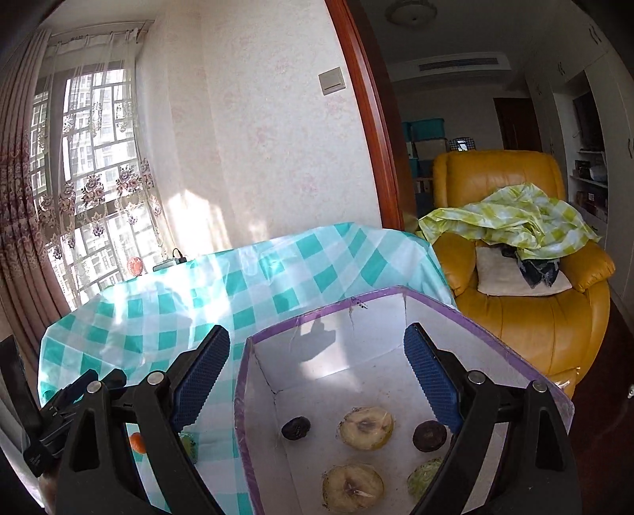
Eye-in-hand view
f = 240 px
Find the distance between the green checked cloth @ (511, 222) and the spot at pixel (383, 252).
76.5 cm or so.
Find the distance between the green checked cloth @ (511, 222) and the camera.
I'd say 76.2 cm.
Find the distance between the spot at pixel (335, 87) and the camera.
It's 67.1 cm away.
distance from camera to the spot at pixel (347, 54)?
It's about 58.3 cm away.
Which is closer to where the photo was taken from, the spot at pixel (124, 315) or the spot at pixel (309, 88)?
Closer: the spot at pixel (124, 315)
Which is farther away in this picture, the spot at pixel (422, 174) or the spot at pixel (218, 280)?
The spot at pixel (422, 174) is deeper.
depth of the spot at pixel (383, 252)
It's about 43.3 cm away.
